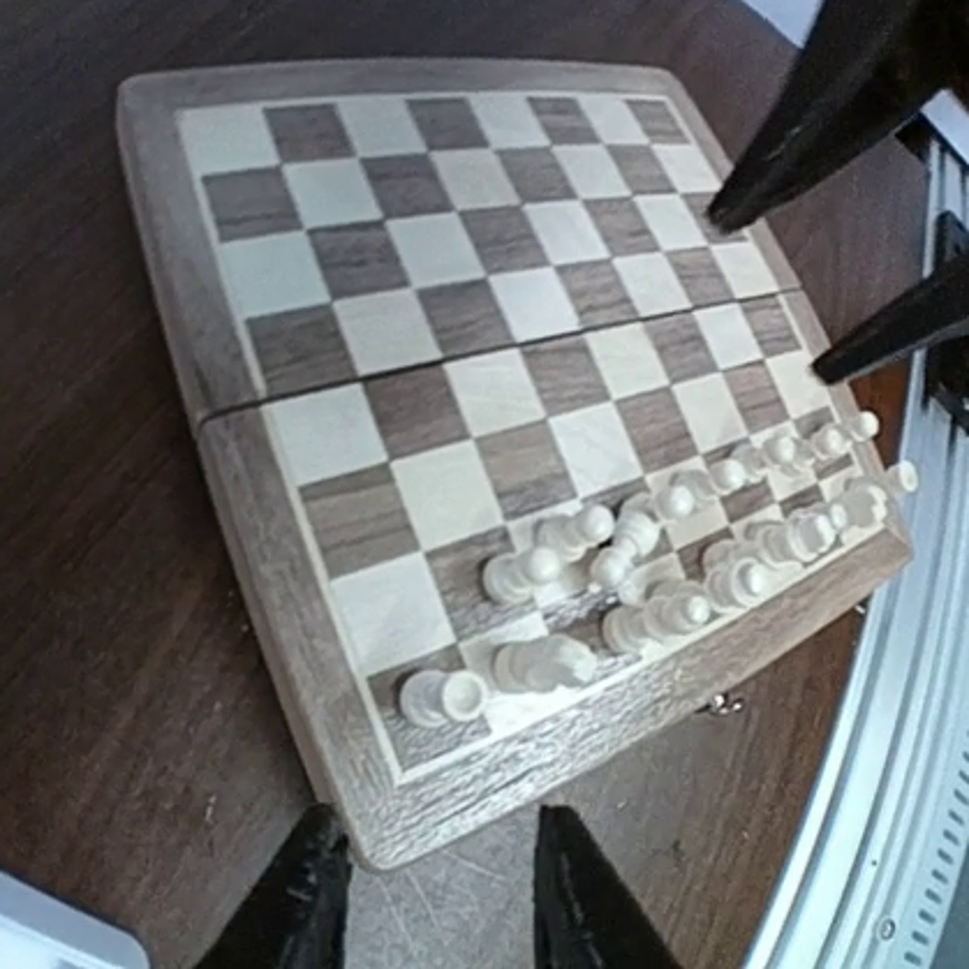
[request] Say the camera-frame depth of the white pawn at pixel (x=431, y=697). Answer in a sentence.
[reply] The range from the camera to the white pawn at pixel (x=431, y=697) is 20.6 cm.
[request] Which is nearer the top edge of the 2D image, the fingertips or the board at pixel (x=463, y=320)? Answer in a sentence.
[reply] The board at pixel (x=463, y=320) is nearer the top of the 2D image than the fingertips.
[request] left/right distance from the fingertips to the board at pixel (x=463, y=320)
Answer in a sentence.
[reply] To line the gripper up with the board, it needs to move 0.7 cm right.
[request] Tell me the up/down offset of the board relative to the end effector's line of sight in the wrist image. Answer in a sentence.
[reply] Looking through the wrist camera, the vertical separation between the gripper's forward line and the board is 1.3 cm up.
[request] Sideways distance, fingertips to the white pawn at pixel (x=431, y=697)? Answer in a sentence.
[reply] To line the gripper up with the white pawn at pixel (x=431, y=697), it needs to move 0.3 cm left.
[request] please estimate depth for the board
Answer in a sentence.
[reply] The board sits 27.1 cm from the camera.
